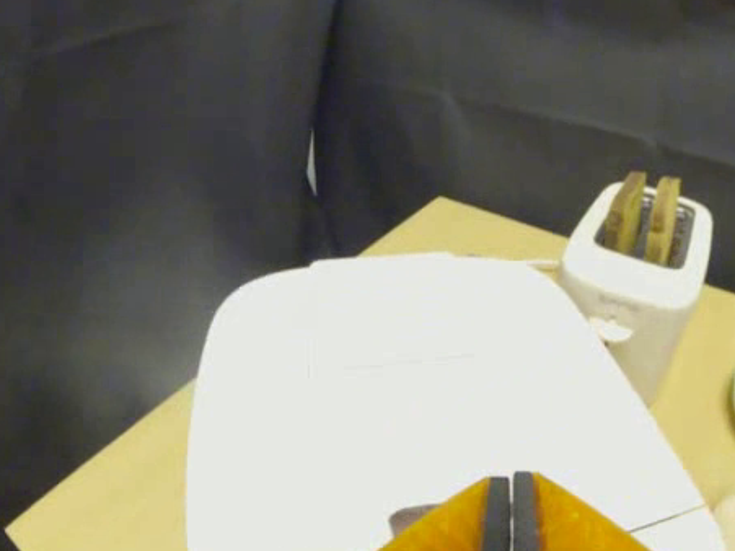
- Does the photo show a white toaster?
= Yes
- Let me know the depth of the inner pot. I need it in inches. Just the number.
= Inner pot not found
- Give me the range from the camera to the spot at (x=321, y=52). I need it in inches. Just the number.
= 36.5
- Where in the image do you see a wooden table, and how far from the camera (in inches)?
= (x=110, y=527), 16.1 inches
